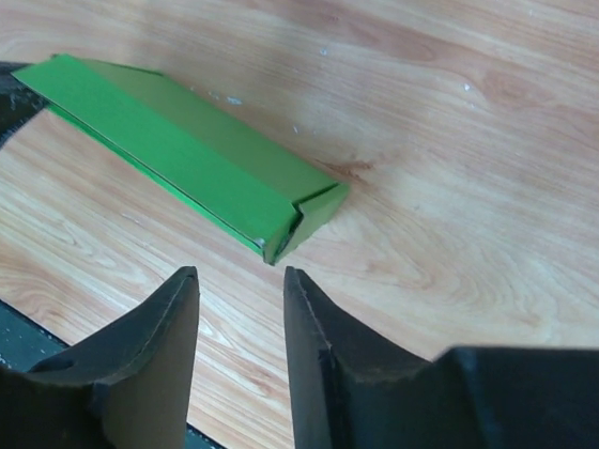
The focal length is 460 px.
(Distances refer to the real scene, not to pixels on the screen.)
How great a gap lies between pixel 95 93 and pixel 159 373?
0.478ft

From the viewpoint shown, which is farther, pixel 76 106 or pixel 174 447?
pixel 76 106

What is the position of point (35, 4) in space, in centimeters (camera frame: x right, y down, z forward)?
(-16.6, -13.9, 26.8)

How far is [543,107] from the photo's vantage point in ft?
0.696

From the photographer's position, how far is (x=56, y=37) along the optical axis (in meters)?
0.270

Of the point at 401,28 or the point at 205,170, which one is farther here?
the point at 401,28

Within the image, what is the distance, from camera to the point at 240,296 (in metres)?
0.273

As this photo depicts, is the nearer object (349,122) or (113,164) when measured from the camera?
(349,122)

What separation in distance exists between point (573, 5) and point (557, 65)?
0.076 feet

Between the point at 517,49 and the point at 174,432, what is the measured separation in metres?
0.206

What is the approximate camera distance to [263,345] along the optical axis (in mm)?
276

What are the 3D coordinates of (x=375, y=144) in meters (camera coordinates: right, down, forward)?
(0.037, -0.039, 0.234)

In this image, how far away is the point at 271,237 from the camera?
160mm

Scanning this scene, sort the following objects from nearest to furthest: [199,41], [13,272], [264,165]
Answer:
[264,165]
[199,41]
[13,272]

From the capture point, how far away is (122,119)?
6.93 inches

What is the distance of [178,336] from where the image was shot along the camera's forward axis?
9.2cm

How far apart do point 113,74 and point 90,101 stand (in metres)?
0.032

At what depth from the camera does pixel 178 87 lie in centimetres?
24.7

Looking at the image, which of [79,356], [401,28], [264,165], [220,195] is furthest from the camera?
[401,28]

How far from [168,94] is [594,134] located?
0.624 feet

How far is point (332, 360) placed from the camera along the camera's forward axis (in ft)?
0.240

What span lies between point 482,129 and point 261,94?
109mm

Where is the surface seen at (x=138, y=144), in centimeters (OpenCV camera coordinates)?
(-6.2, -3.1, 17.1)
